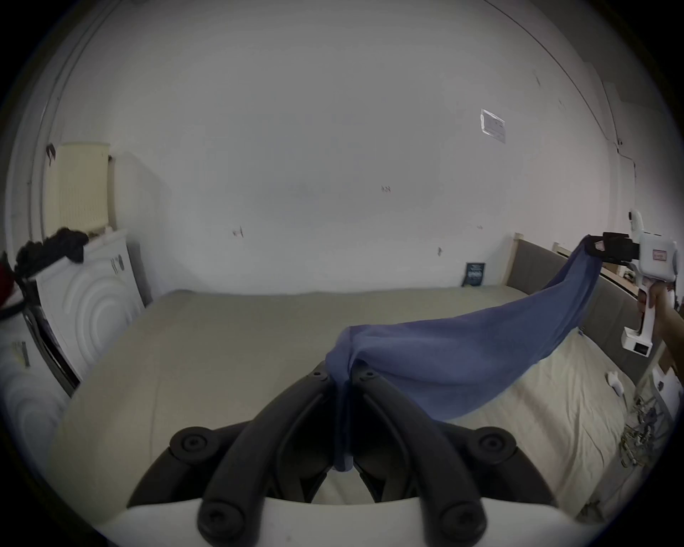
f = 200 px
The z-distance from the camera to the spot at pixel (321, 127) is 68 cm.
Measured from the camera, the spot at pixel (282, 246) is 84 cm away.
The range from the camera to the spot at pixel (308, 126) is 67 cm.
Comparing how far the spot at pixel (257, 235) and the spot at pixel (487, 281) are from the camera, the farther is the spot at pixel (487, 281).
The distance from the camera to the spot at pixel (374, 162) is 76 cm.
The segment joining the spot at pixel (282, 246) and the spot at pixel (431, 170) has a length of 76 cm.
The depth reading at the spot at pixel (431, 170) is 80 cm.
